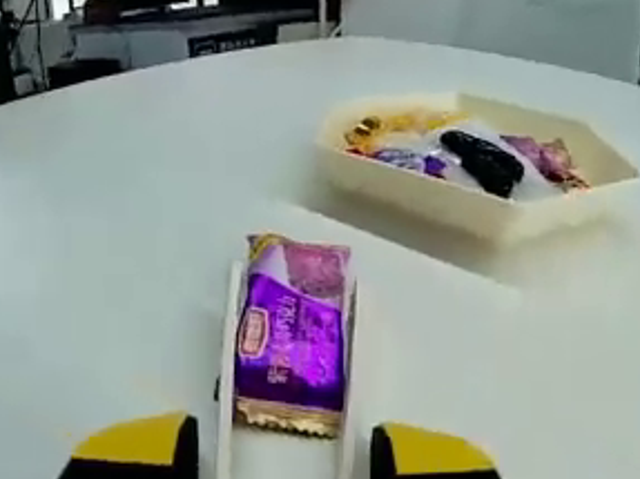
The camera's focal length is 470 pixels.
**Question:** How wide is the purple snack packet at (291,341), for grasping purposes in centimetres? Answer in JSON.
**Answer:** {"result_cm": 3.4}

